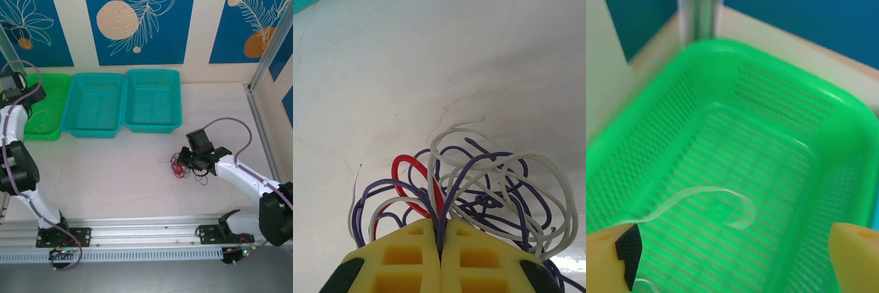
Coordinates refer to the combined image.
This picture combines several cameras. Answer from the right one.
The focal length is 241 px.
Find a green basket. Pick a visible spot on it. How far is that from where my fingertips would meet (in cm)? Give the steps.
Where the fingertips would meet: pixel (734, 235), depth ≈ 9.4 cm
Green basket: pixel (841, 116), depth ≈ 30.2 cm
Forward = object depth − fingertip depth = 30.2 − 9.4 = 20.8 cm
Right of the fingertips ≈ 13.8 cm
Down from the fingertips ≈ -7.3 cm
Straight-line distance = √(forward² + right² + down²) = √(20.8² + 13.8² + (-7.3)²) = 26.0 cm
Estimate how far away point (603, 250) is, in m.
0.071
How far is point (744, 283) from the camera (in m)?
0.267
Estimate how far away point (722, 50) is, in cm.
29.9
